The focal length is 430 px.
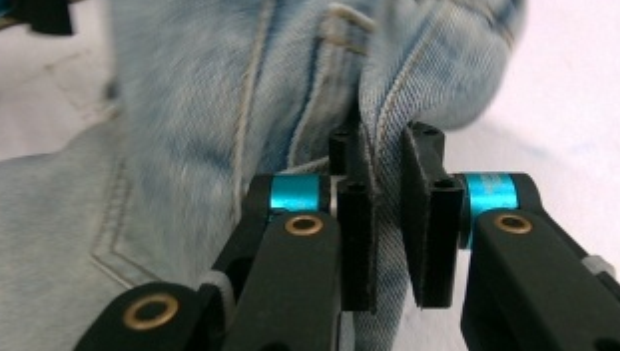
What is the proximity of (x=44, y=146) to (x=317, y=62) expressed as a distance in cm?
20.7

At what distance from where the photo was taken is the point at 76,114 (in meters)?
0.270

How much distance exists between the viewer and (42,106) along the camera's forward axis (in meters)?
0.279

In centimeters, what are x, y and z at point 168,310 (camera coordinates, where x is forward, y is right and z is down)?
(5.9, -1.8, 1.8)

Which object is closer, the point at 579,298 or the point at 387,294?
the point at 579,298

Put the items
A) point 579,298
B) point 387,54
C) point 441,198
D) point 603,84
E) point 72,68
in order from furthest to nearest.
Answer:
point 72,68 → point 603,84 → point 387,54 → point 441,198 → point 579,298

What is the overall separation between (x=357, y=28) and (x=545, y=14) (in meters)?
0.251

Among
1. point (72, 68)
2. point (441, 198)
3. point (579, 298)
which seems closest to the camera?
point (579, 298)

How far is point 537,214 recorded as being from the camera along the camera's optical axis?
3.21 inches

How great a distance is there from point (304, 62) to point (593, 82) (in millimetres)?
213

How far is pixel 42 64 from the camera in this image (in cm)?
31.2

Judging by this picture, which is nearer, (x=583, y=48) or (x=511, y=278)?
(x=511, y=278)

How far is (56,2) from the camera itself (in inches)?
6.55

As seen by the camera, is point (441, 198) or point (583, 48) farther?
point (583, 48)

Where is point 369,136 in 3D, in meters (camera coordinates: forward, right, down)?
(0.103, 0.014, -0.009)

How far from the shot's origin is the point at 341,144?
0.102 meters

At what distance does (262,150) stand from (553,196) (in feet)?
0.481

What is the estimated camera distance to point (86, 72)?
30.0cm

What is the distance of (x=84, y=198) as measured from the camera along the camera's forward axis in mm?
203

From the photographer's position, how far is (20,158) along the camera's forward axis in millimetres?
231

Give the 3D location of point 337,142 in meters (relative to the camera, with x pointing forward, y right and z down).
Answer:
(0.102, 0.007, -0.008)

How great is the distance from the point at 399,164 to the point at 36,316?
154 millimetres

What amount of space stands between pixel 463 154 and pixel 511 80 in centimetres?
7.1
